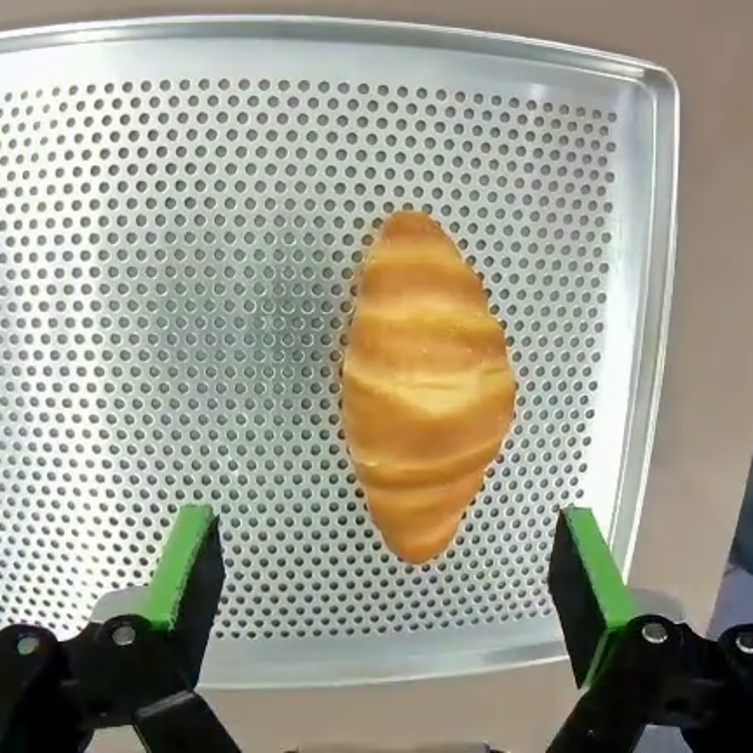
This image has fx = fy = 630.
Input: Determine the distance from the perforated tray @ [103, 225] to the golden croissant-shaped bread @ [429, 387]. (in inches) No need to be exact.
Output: 6
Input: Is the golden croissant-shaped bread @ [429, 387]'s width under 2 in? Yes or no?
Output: no
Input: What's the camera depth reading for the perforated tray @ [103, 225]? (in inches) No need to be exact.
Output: 9
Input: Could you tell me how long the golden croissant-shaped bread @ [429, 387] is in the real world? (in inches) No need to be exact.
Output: 6
